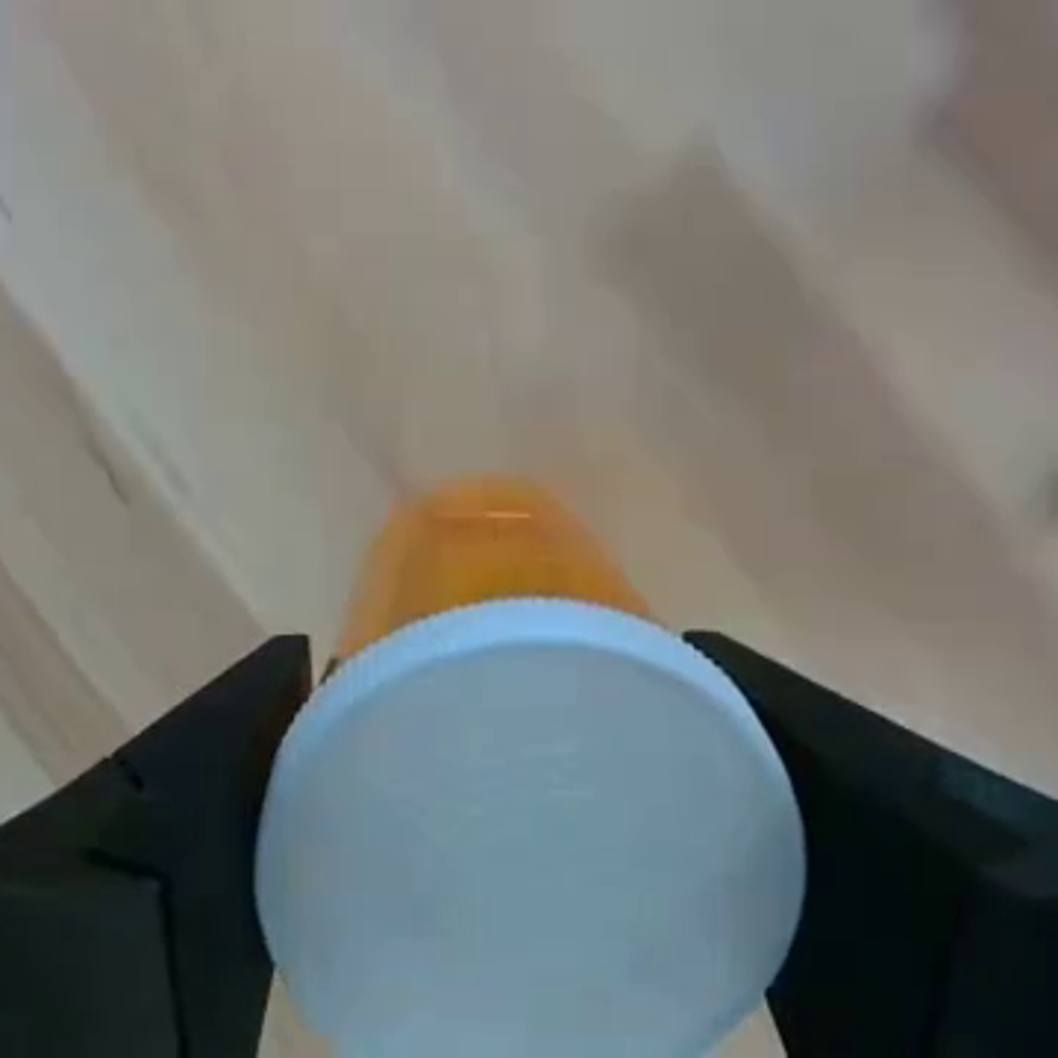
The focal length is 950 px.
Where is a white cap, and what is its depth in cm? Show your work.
Pixel: (530, 833)
Edge pixels: (263, 828), (800, 828)
Span in pixels = 800 − 263 = 537 px
Physical span ≈ 4.2 cm
Distance = focal length × physical span ÷ span in pixels = 950 × 4.2 ÷ 537 = 7.4 cm
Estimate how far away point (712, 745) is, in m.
0.07
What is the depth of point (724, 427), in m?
0.18
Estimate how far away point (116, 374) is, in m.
0.21
